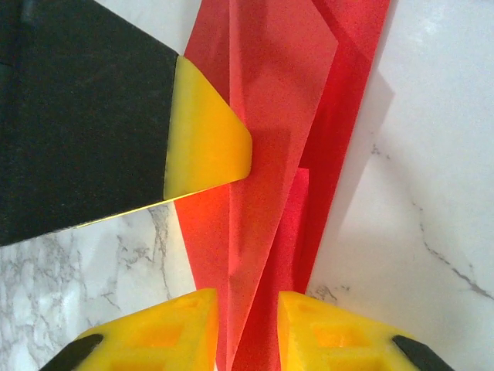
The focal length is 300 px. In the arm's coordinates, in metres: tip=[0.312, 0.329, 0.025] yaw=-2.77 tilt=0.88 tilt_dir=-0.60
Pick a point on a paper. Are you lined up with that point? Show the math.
Paper: at (297, 106)
Where the gripper would land, going straight down: (263, 303)
Error right in the picture ~ 0.019 m
Error up in the picture ~ 0.062 m
Picture right, in the arm's axes = (cos(yaw), sin(yaw)) = (cos(-2.77), sin(-2.77)) = (-0.932, -0.363)
Picture up, in the arm's axes = (-sin(yaw), cos(yaw)) = (0.363, -0.932)
Move = error right * picture right + error up * picture up = 0.019 * (-0.932, -0.363) + 0.062 * (0.363, -0.932) = (0.005, -0.065) m
Goal = tip + move = (0.312, 0.329) + (0.005, -0.065) = (0.317, 0.264) m
Distance to move = sqrt(0.005**2 + (-0.065)**2) = 0.065 m
Lined up (within 0.02 m)? 0.065 >= 0.02, so no
